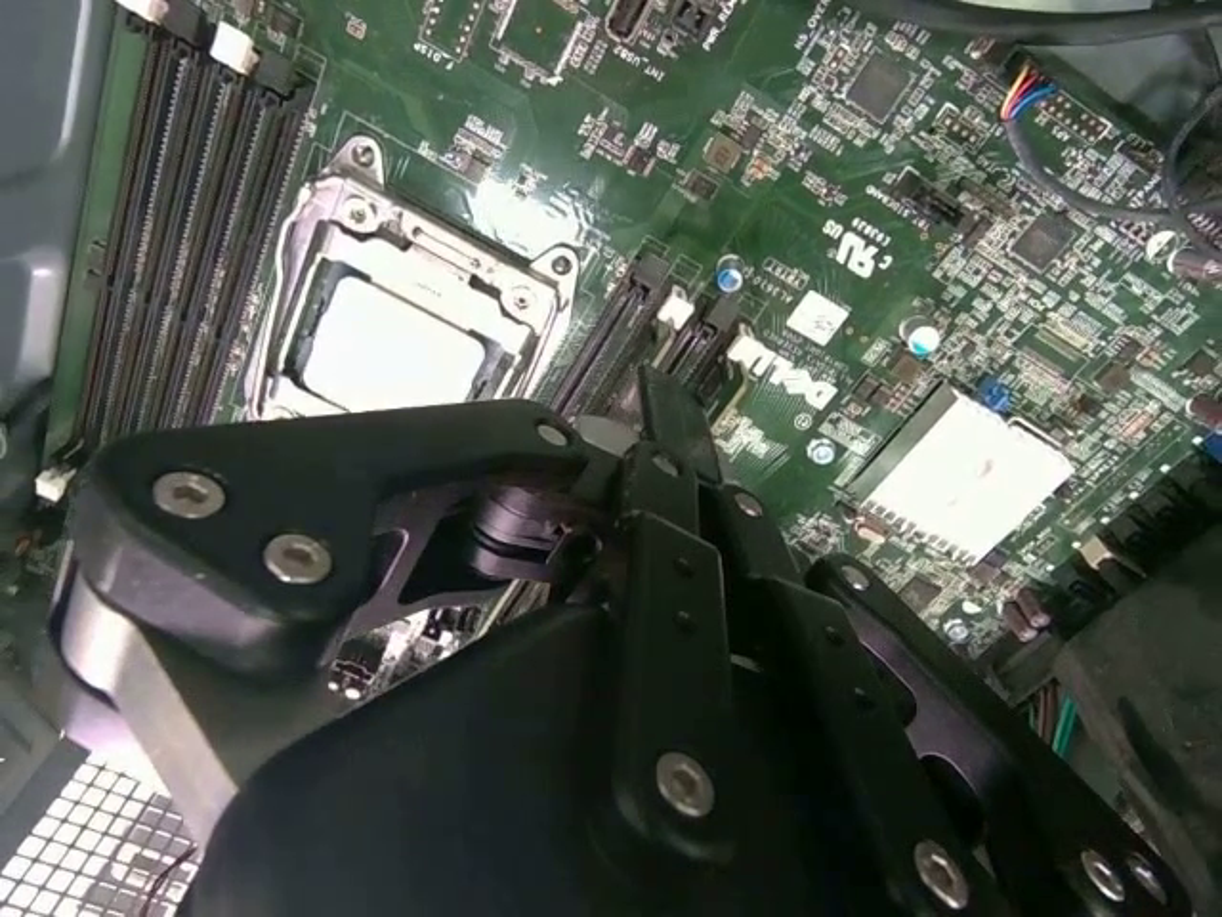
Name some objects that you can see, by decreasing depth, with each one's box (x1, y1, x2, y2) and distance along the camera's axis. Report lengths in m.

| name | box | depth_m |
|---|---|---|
| silver metal heatsink | [848, 384, 1073, 564] | 0.216 |
| black plastic part | [548, 252, 668, 416] | 0.210 |
| black plastic part | [1056, 523, 1222, 915] | 0.200 |
| green motherboard | [50, 0, 1222, 653] | 0.194 |
| black cable | [1161, 88, 1222, 260] | 0.176 |
| black cable | [1002, 120, 1170, 224] | 0.167 |
| black plastic part | [252, 52, 298, 97] | 0.162 |

